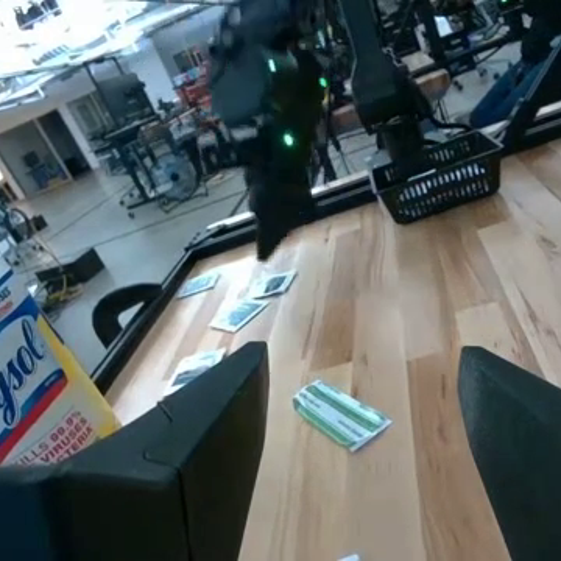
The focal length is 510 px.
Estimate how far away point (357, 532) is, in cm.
27.6
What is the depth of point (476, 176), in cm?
63.6
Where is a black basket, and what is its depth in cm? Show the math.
Location: (451, 176)
Edge pixels: (383, 199), (500, 156)
Span in pixels = √((500 - 383)² + (199 - 156)²) = 125 px
True span ≈ 15.4 cm
Distance = focal length · true span / span in pixels = 510 · 15.4 / 125 = 62.8 cm
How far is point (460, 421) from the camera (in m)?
0.320
